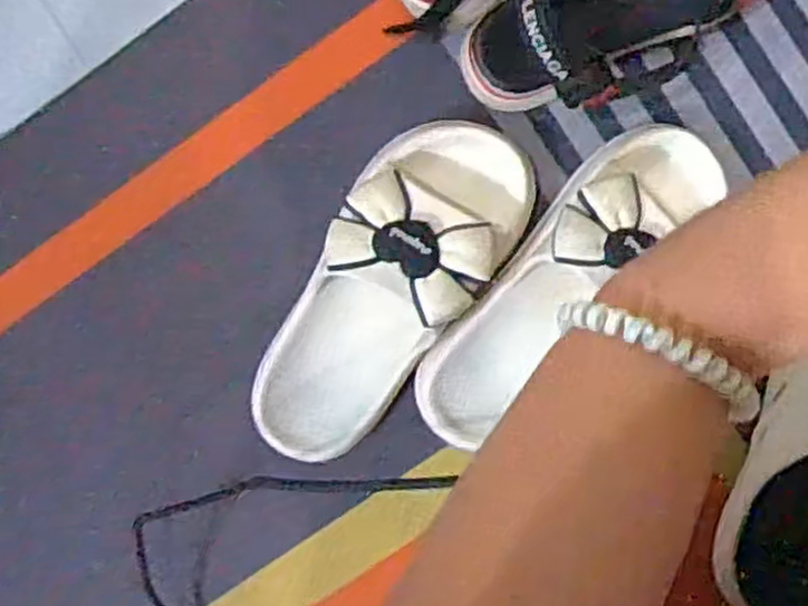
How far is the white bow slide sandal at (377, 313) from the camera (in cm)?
49.8
